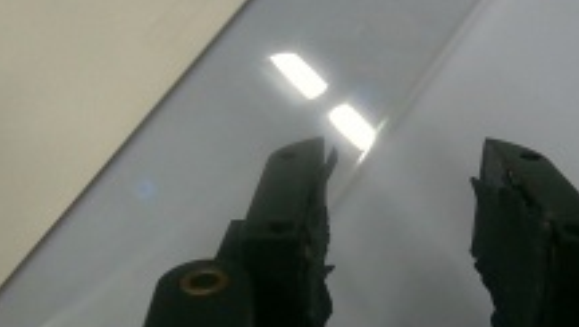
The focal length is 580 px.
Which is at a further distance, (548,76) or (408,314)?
(548,76)

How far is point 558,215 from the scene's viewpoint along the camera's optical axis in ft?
0.238

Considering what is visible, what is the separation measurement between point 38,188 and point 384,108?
9.9 cm

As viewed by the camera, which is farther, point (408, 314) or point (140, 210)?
point (140, 210)

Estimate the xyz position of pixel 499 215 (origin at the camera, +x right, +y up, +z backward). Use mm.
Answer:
(33, -8, -89)

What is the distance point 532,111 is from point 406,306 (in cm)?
6.9

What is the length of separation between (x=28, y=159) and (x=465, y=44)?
0.133m

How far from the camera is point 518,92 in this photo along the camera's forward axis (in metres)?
0.167

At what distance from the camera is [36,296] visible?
0.152 meters

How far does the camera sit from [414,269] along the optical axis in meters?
0.145

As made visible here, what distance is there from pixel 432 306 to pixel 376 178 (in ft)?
0.123

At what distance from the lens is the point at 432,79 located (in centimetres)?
17.2

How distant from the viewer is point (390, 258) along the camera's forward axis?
148 mm

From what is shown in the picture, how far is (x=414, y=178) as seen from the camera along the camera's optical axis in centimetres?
15.7

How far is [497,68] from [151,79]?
0.105 metres

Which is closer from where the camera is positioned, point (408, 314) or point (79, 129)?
point (408, 314)

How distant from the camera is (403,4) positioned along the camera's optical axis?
0.187 meters

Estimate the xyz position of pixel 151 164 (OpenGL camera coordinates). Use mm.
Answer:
(-38, 0, -167)

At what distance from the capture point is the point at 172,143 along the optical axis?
0.556 feet

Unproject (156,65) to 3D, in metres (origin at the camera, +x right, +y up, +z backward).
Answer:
(-0.040, 0.030, -0.183)

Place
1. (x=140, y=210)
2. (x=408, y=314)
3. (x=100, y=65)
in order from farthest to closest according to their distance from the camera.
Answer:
(x=100, y=65)
(x=140, y=210)
(x=408, y=314)

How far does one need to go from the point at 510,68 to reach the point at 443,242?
0.061 meters

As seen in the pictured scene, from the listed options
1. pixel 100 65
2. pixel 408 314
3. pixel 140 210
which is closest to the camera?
pixel 408 314
